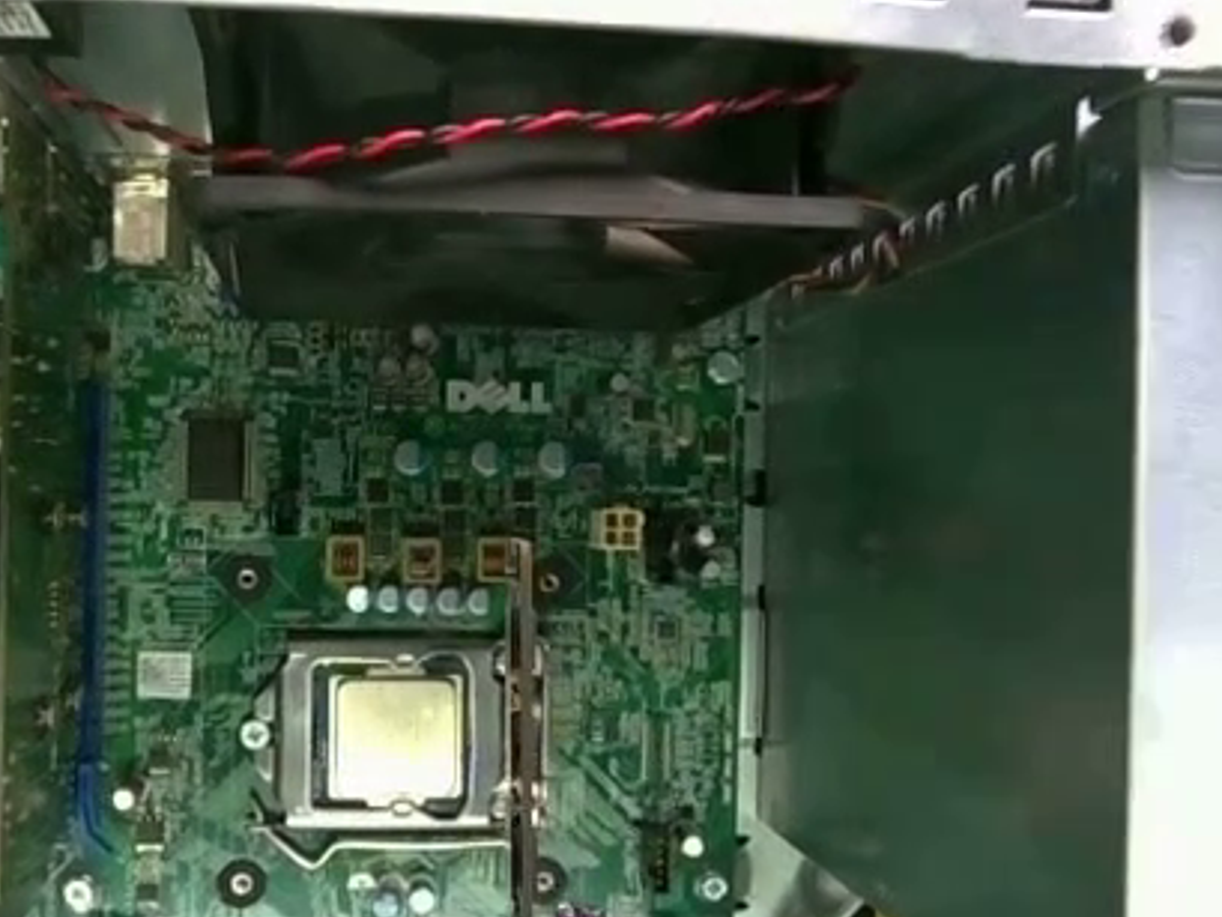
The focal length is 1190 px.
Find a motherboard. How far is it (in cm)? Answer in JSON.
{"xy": [129, 574], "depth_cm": 29.1}
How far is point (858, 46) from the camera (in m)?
0.146
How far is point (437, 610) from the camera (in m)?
0.297
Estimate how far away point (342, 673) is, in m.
0.290
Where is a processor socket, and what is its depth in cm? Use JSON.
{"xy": [386, 724], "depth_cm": 29.0}
